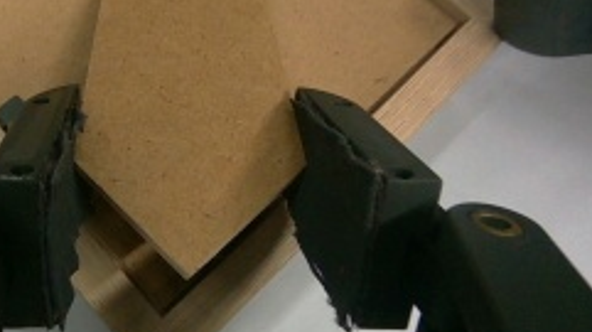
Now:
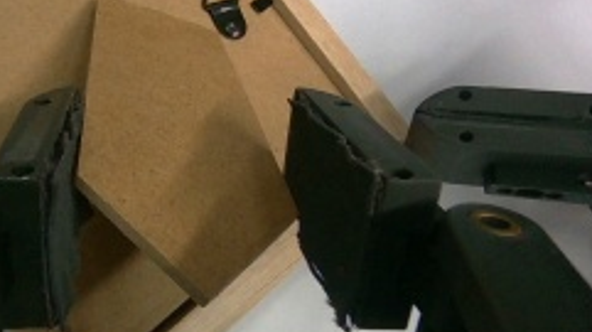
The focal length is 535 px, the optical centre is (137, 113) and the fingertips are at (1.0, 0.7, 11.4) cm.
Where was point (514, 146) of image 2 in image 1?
out of view
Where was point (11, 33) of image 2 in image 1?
out of view
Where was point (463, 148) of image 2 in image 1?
[563, 2]
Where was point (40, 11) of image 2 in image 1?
out of view
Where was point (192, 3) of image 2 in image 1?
out of view
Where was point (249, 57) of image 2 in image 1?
out of view
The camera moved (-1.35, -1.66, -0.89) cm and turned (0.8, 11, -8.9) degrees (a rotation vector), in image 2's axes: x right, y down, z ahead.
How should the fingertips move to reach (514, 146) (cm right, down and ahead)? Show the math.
In image 1: out of view, so can't triangulate
Depth ~ 12.7 cm
Right of the camera = (x - centre x) * depth / focal length = (514 - 137) * 12.7 / 535 = 8.9 cm
Down from the camera = (y - centre y) * depth / focal length = (146 - 113) * 12.7 / 535 = 0.8 cm
Offset = (right, down, depth) - fingertips = (8.9, 0.8, 12.7) - (1.0, 0.7, 11.4) = (7.9, 0.1, 1.3) cm
If I closed now, would that point be between the fingertips? no
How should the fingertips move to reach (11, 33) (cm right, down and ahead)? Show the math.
In image 1: out of view, so can't triangulate
Depth ~ 13.4 cm
Right of the camera = (x - centre x) * depth / focal length = (11 - 137) * 13.4 / 535 = -3.2 cm
Down from the camera = (y - centre y) * depth / focal length = (33 - 113) * 13.4 / 535 = -2.0 cm
Offset = (right, down, depth) - fingertips = (-3.2, -2.0, 13.4) - (1.0, 0.7, 11.4) = (-4.2, -2.7, 2.0) cm
If I closed now, would that point be between the fingertips? no
